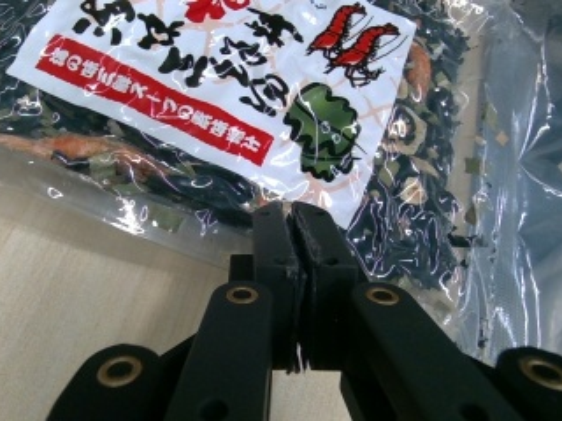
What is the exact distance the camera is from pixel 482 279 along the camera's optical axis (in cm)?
13.2

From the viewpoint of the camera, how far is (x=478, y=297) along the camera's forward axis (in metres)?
0.13

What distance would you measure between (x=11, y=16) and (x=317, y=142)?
108 millimetres

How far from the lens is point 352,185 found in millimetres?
126

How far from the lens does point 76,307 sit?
4.26 inches

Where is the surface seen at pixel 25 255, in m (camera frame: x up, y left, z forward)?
(-0.014, 0.077, 0.109)

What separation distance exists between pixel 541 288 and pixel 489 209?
36 mm

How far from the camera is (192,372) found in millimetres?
52

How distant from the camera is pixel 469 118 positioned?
15.5cm

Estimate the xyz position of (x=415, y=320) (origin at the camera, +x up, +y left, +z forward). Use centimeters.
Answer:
(-1.8, -2.2, 6.5)

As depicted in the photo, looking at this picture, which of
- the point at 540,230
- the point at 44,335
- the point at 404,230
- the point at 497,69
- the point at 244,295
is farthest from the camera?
the point at 497,69

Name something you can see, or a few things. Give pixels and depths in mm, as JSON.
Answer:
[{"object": "bag", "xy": [216, 79], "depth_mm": 126}]

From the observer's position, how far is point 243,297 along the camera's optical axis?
71 millimetres

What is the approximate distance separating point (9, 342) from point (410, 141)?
0.465 feet

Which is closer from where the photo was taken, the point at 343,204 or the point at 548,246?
the point at 343,204

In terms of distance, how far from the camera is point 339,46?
14.6 cm

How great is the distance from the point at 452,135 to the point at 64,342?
5.87 inches

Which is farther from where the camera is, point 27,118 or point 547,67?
point 547,67
